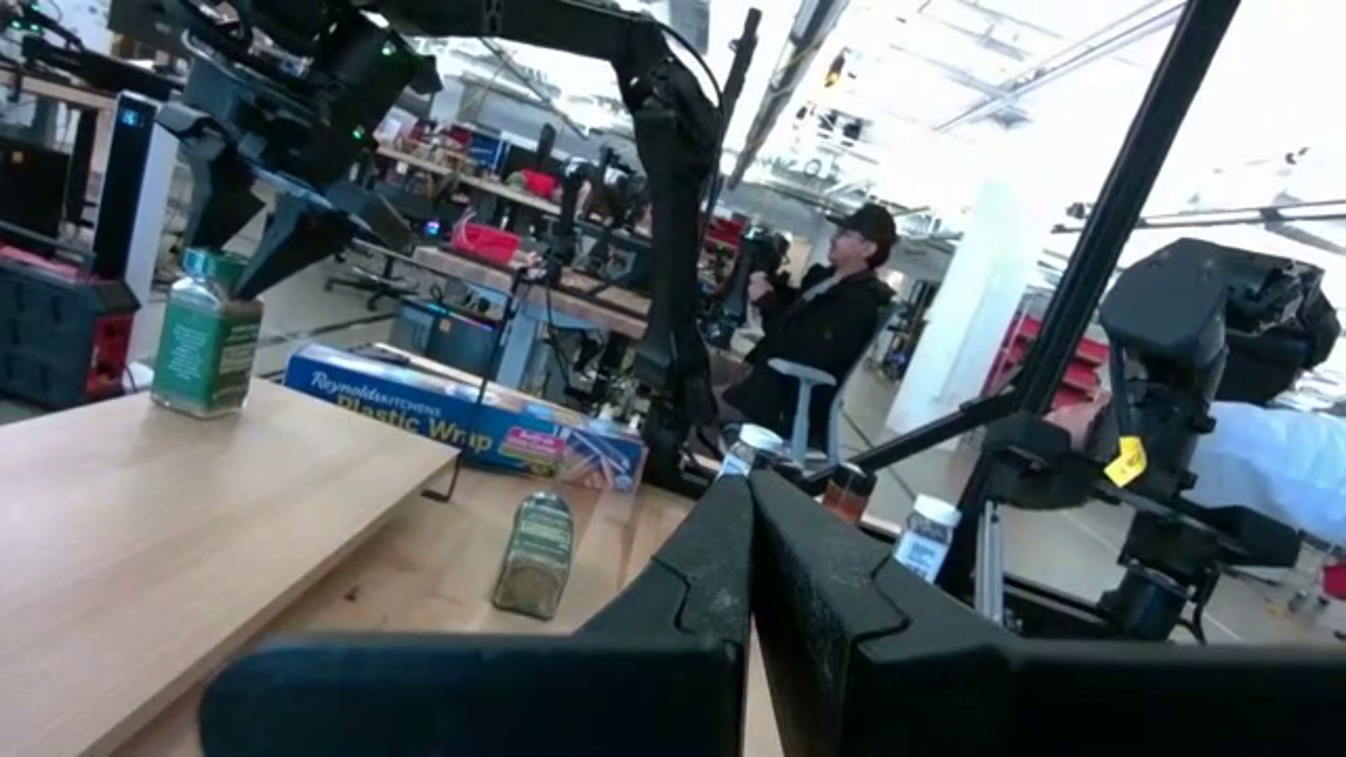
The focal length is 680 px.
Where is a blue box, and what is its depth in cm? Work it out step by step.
Location: (531, 438)
Opposite edges: (293, 357), (639, 474)
Apparent span = √((639 − 293)² + (474 − 357)²) = 365 px
True span ≈ 34.4 cm
Distance = focal length × true span / apparent span = 680 × 34.4 / 365 = 64.1 cm
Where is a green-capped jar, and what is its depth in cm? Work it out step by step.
Location: (213, 322)
Opposite edges: (194, 414), (225, 253)
Apparent span = √((225 − 194)² + (414 − 253)²) = 164 px
True span ≈ 11.0 cm
Distance = focal length × true span / apparent span = 680 × 11.0 / 164 = 45.6 cm
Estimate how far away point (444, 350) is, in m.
2.694
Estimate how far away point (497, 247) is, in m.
2.406
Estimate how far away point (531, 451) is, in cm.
67.5
